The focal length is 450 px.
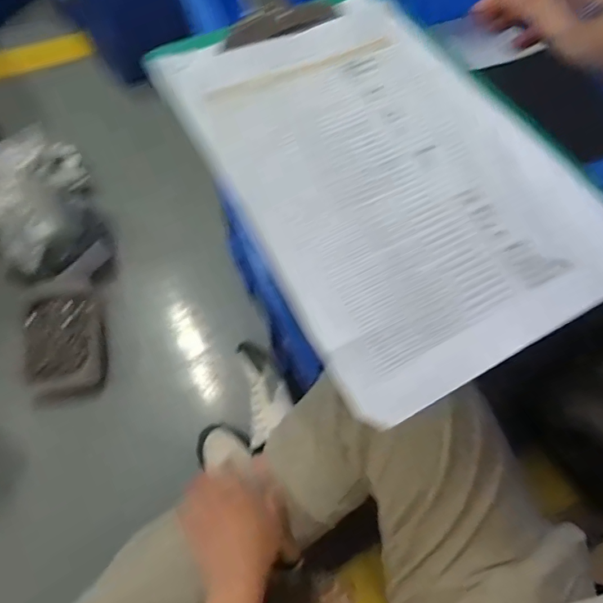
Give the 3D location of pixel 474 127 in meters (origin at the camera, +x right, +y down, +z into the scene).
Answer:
(0.127, -0.129, 0.324)

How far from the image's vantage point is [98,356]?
799mm

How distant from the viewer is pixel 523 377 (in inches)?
33.74

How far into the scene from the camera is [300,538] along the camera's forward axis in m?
0.571

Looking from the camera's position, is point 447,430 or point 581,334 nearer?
point 447,430

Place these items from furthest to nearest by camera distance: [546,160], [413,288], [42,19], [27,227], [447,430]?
1. [42,19]
2. [27,227]
3. [447,430]
4. [546,160]
5. [413,288]

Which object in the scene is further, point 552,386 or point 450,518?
point 552,386

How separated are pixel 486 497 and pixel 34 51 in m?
1.265

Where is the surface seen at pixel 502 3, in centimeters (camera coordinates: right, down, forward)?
(15.3, -22.8, 32.7)

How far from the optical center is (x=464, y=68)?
341 millimetres

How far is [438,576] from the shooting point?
1.434 feet

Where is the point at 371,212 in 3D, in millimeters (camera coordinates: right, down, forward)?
(48, -62, 303)

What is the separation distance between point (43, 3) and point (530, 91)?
126.1 cm

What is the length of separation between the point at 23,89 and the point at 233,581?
3.714ft

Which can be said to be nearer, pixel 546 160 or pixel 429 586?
pixel 546 160

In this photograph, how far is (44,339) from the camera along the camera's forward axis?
0.814 meters

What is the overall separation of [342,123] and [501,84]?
17.1 centimetres

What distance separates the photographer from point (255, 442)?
71.1 cm

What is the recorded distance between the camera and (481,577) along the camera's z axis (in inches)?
17.14

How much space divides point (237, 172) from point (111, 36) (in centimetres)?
102.5

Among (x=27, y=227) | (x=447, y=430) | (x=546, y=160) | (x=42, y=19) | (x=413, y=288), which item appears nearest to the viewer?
(x=413, y=288)

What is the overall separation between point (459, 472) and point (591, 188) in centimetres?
26.1

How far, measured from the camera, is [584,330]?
0.822m
